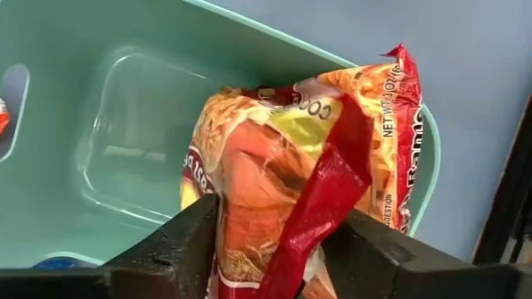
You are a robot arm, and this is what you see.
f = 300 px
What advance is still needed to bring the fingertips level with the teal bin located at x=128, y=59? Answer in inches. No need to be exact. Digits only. 5
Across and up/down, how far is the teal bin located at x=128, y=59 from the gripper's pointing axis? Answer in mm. 89 left and 49 up
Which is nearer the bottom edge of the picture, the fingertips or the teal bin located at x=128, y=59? the fingertips
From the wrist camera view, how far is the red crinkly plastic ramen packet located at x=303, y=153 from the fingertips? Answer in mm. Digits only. 33
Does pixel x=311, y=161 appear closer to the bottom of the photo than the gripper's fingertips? no
